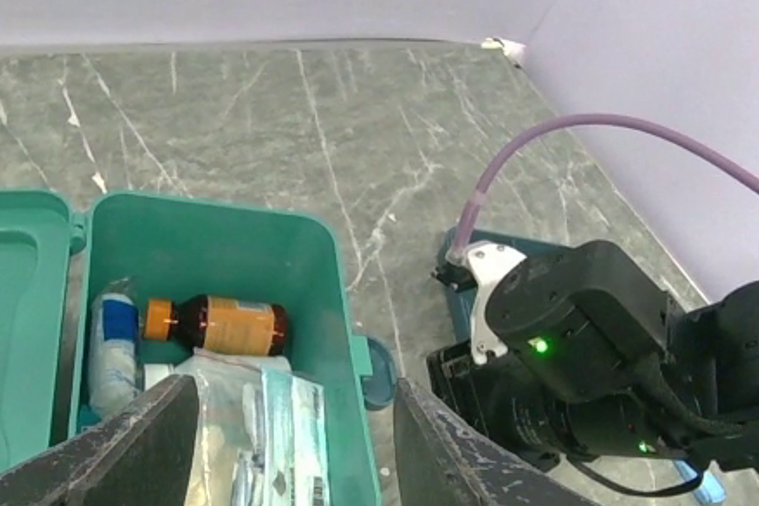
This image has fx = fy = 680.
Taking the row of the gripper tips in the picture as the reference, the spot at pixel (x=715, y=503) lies below it.
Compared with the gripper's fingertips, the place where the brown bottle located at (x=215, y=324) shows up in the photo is higher.
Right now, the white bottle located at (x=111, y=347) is 317 mm from the gripper tips.
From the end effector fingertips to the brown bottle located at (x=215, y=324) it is 336 mm.
